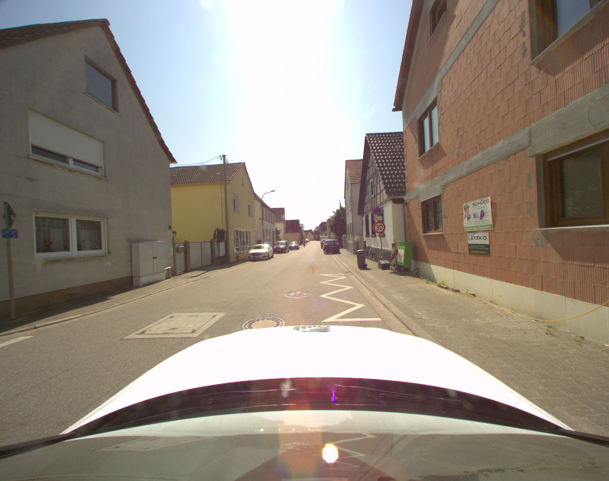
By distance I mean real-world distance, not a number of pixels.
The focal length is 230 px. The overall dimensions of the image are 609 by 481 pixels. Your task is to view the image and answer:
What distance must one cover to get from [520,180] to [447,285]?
3655mm

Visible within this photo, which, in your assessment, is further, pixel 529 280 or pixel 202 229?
pixel 202 229

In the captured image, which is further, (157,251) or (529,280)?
(157,251)

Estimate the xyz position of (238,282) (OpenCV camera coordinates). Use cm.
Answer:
(-282, 170, 911)

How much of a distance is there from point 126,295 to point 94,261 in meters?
1.53

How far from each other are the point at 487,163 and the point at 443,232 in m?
2.43

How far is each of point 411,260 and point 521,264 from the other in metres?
5.46

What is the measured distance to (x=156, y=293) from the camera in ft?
25.8

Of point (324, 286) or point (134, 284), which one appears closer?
point (324, 286)

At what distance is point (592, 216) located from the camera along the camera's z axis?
318cm

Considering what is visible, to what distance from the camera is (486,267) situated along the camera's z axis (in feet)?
16.8

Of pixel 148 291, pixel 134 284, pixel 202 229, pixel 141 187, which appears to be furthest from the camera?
pixel 202 229

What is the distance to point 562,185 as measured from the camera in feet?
12.3

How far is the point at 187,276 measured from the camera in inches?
451

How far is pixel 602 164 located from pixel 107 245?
483 inches

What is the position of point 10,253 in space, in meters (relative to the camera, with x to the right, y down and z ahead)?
(-7.25, 0.34, 5.55)

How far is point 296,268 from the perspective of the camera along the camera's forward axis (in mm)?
12736

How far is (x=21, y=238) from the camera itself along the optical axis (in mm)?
5543

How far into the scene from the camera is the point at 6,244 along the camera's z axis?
548 centimetres

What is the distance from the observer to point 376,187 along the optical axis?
13.0 m

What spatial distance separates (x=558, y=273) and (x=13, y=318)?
11.2 meters

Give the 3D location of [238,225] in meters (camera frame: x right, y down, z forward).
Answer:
(-6.46, -1.28, 21.01)

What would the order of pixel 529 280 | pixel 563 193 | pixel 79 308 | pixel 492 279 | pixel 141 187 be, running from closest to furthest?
pixel 563 193 < pixel 529 280 < pixel 492 279 < pixel 79 308 < pixel 141 187
